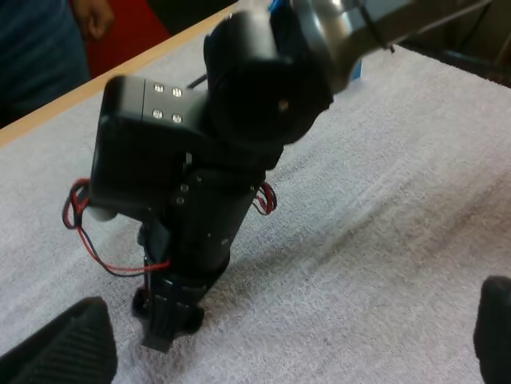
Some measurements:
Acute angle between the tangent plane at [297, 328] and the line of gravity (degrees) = 90°
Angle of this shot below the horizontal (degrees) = 46°
